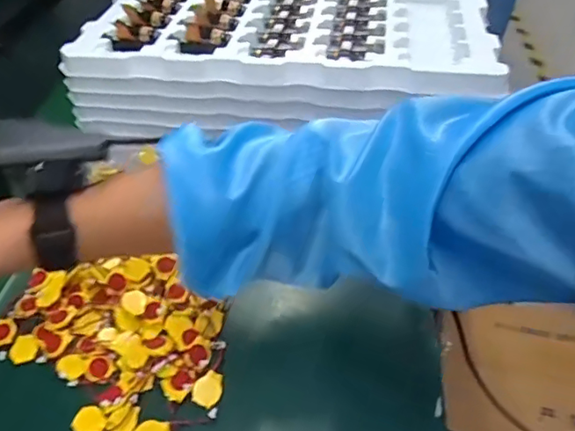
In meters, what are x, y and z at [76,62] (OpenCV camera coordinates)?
(-0.215, -0.156, 0.527)

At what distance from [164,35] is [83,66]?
90 mm

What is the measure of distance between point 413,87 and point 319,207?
197mm

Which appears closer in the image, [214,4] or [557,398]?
[214,4]

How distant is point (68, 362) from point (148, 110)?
0.266m

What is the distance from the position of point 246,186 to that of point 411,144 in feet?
0.328

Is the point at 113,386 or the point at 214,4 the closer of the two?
the point at 113,386

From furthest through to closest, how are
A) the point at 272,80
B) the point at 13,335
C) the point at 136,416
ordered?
1. the point at 272,80
2. the point at 13,335
3. the point at 136,416

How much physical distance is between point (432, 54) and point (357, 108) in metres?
0.257

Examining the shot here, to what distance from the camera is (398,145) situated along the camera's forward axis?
319 mm

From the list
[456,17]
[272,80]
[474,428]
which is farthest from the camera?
[474,428]

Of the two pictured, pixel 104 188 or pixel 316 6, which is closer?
pixel 104 188

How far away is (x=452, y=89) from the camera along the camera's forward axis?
1.555 ft

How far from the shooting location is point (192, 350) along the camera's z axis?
401 millimetres

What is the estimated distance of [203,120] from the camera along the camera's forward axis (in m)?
0.550

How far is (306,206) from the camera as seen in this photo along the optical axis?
0.345 m

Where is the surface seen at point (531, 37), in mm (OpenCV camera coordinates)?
(994, -734, 2288)

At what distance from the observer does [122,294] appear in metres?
0.438

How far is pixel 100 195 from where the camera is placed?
0.341 metres

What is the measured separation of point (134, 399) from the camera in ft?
1.239

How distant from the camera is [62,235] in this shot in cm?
31.6

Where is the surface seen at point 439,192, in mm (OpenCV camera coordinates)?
(82, -13, 305)

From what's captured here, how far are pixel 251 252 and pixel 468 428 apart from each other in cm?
66.3
